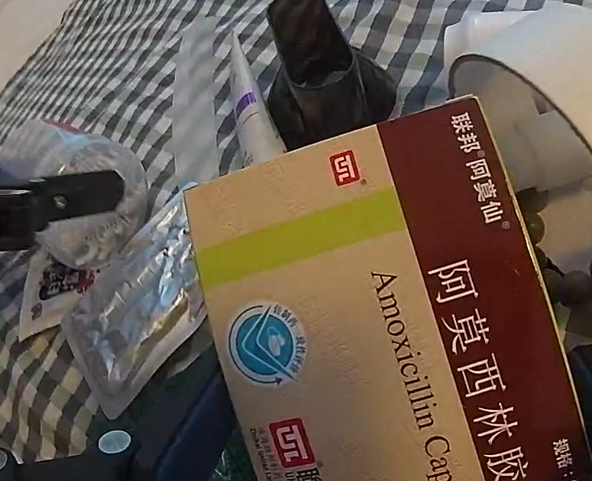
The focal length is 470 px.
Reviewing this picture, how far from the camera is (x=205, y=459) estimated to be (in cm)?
8.9

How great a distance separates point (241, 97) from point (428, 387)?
15.5cm

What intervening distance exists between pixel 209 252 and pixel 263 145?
9.0cm

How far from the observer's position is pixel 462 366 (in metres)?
0.087

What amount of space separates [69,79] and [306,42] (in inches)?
11.28

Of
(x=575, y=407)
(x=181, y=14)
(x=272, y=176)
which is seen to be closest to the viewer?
(x=575, y=407)

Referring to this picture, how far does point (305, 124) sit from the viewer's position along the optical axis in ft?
0.612

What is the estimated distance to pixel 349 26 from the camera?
23.5 centimetres

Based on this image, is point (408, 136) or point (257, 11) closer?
point (408, 136)

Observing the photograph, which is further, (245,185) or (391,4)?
(391,4)

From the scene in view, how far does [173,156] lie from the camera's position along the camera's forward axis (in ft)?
0.796

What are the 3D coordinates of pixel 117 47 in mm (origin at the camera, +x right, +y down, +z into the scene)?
(-157, -155, 353)

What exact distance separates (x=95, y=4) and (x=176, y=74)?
0.252 meters

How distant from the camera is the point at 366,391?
9.2 cm

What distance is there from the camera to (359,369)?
0.093m

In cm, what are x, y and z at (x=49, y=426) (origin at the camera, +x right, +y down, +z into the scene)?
(-11.7, 8.3, 18.3)

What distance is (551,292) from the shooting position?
0.394 ft
